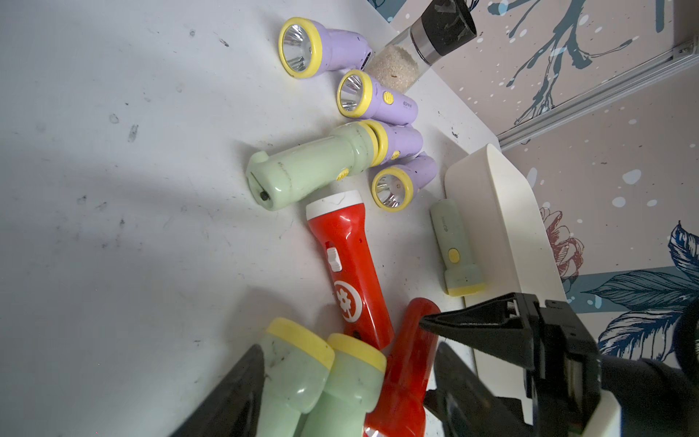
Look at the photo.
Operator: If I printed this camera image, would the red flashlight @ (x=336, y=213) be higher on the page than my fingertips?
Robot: Yes
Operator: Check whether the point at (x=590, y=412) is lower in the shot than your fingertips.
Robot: Yes
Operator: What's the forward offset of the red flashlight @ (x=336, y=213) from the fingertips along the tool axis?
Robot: About 3.9 inches
